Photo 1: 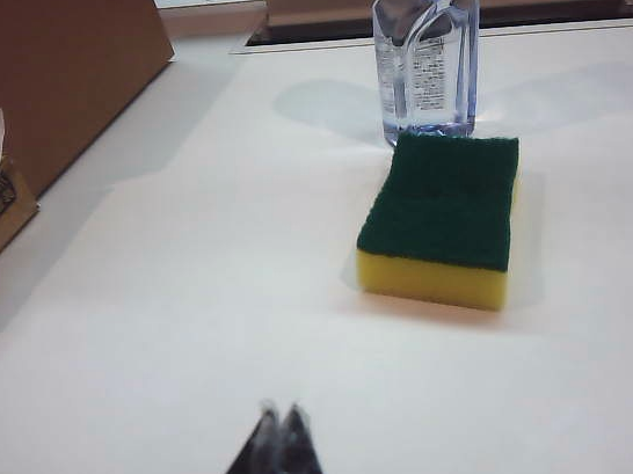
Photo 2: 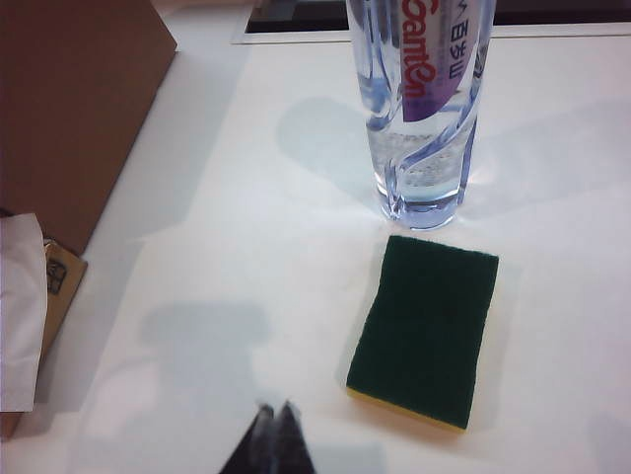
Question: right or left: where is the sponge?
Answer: right

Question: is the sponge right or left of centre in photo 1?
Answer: right

